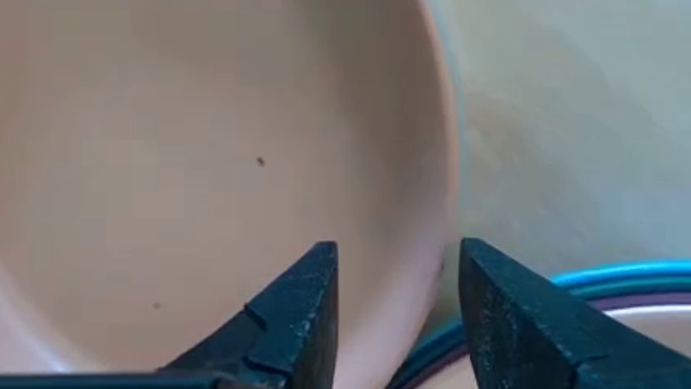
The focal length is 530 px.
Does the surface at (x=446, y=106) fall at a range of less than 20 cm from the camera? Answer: Yep.
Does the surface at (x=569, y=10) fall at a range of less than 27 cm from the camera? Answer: Yep.
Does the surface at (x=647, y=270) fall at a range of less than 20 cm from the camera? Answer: Yep.
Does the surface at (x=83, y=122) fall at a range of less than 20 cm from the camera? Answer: Yep.
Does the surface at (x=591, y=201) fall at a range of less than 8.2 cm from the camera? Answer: Nope.
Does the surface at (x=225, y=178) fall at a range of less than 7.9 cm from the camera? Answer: Nope.
